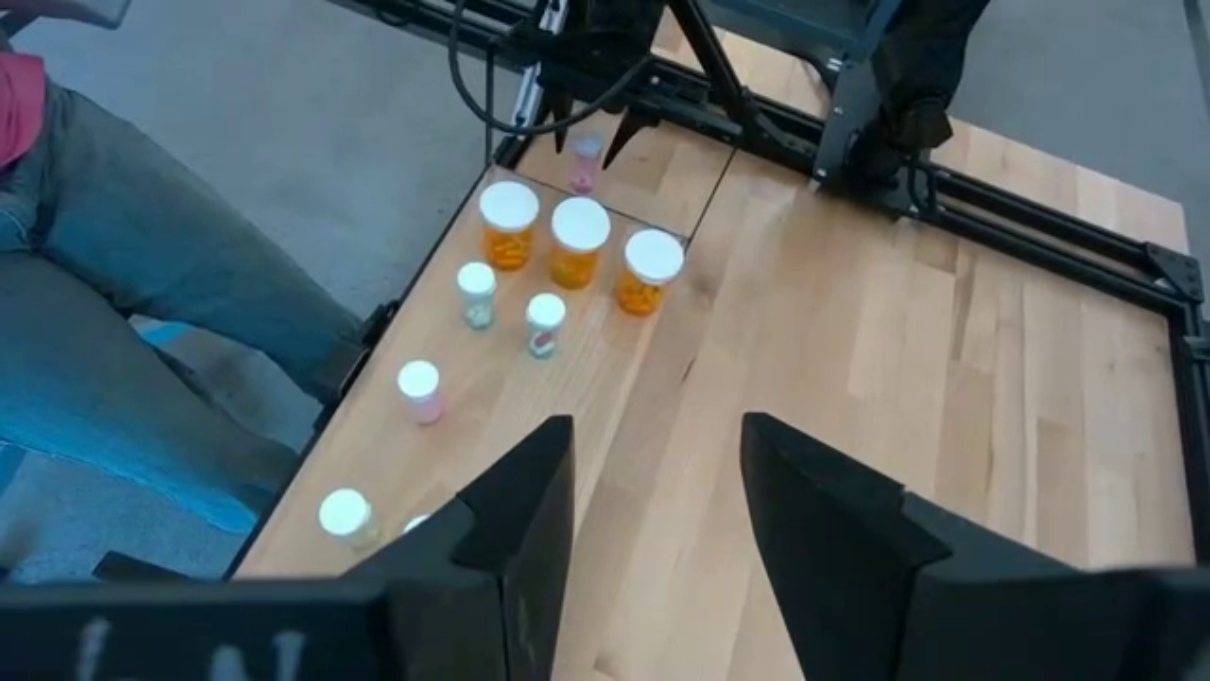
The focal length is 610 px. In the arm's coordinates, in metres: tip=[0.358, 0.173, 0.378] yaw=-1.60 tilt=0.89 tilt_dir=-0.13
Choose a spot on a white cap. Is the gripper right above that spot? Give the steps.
White cap: pixel (505, 199)
Spot straight below the gripper: (555, 627)
Offset right in the picture ~ -0.060 m
Offset up in the picture ~ 0.292 m
Picture right, in the arm's axes = (cos(yaw), sin(yaw)) = (cos(-1.60), sin(-1.60)) = (-0.029, -1.000)
Picture up, in the arm's axes = (-sin(yaw), cos(yaw)) = (1.000, -0.029)
Move = offset right * picture right + offset up * picture up = -0.060 * (-0.029, -1.000) + 0.292 * (1.000, -0.029) = (0.294, 0.052) m
Target = tip + move = (0.358, 0.173) + (0.294, 0.052) = (0.652, 0.225) m
Length of the move = sqrt(0.294**2 + 0.052**2) = 0.299 m
Lined up (within 0.02 m)? 0.299 >= 0.02, so no
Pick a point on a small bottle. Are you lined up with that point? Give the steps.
Small bottle: pixel (549, 311)
Spot straight below the gripper: (555, 627)
Offset right in the picture ~ -0.020 m
Offset up in the picture ~ 0.199 m
Picture right, in the arm's axes = (cos(yaw), sin(yaw)) = (cos(-1.60), sin(-1.60)) = (-0.029, -1.000)
Picture up, in the arm's axes = (-sin(yaw), cos(yaw)) = (1.000, -0.029)
Move = offset right * picture right + offset up * picture up = -0.020 * (-0.029, -1.000) + 0.199 * (1.000, -0.029) = (0.200, 0.014) m
Target = tip + move = (0.358, 0.173) + (0.200, 0.014) = (0.558, 0.187) m
Length of the move = sqrt(0.200**2 + 0.014**2) = 0.200 m
Lined up (within 0.02 m)? 0.200 >= 0.02, so no
